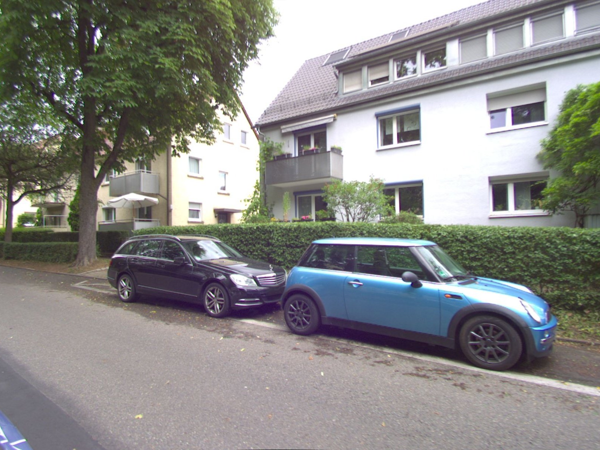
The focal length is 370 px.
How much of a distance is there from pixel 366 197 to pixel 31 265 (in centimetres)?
1580

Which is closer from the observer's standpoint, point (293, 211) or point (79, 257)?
point (79, 257)

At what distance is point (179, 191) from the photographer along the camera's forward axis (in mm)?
23079

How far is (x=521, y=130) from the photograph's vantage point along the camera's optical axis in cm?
1283

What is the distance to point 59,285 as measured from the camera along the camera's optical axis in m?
11.0

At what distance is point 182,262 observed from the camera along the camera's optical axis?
696cm

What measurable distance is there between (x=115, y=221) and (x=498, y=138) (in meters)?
23.6

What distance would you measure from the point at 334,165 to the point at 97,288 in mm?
10309

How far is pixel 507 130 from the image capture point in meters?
13.0

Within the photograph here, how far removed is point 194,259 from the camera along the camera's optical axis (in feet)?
23.4

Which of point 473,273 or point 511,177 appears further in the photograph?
point 511,177

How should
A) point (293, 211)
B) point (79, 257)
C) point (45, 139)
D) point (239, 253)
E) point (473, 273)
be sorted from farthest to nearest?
1. point (45, 139)
2. point (293, 211)
3. point (79, 257)
4. point (239, 253)
5. point (473, 273)

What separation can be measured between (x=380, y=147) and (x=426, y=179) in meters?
2.43

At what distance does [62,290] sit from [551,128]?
15538 millimetres

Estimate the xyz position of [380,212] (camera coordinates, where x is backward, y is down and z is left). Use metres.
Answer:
(-12.76, -0.43, -2.72)

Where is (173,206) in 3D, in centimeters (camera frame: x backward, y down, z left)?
(-2269, -108, 778)

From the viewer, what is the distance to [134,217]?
72.4 feet

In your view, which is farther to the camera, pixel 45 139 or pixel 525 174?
pixel 45 139

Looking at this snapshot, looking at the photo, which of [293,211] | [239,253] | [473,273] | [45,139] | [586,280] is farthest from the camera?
[45,139]

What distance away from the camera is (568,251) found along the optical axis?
6.08 meters

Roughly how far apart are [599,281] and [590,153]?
23.7ft

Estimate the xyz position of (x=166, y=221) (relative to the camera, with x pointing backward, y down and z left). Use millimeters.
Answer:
(-22900, -242, 8288)

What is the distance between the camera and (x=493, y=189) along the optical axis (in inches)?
533
